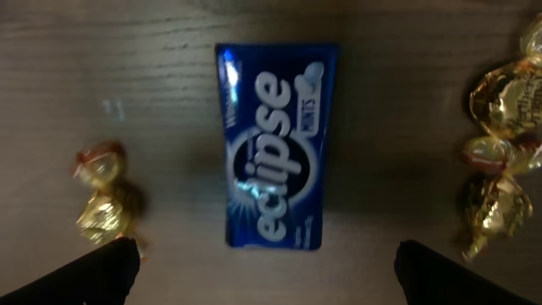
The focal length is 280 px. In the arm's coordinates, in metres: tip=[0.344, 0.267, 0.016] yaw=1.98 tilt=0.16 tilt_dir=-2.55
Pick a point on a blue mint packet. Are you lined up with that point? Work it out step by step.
Blue mint packet: at (275, 144)
Going straight down, the gripper lands at: (270, 240)
Gap right in the picture ≈ 0.001 m
Gap up in the picture ≈ 0.035 m
Picture right, in the arm's axes = (cos(yaw), sin(yaw)) = (cos(1.98), sin(1.98)) = (-0.398, 0.917)
Picture up, in the arm's axes = (-sin(yaw), cos(yaw)) = (-0.917, -0.398)
Move = gap right · picture right + gap up · picture up = 0.001 · (-0.398, 0.917) + 0.035 · (-0.917, -0.398) = (-0.032, -0.013) m
Target = tip + move = (0.344, 0.267) + (-0.032, -0.013) = (0.312, 0.254) m
Length of the move = √((-0.032)² + (-0.013)²) = 0.035 m
Lined up (within 0.02 m)? 0.035 ≥ 0.02, so no
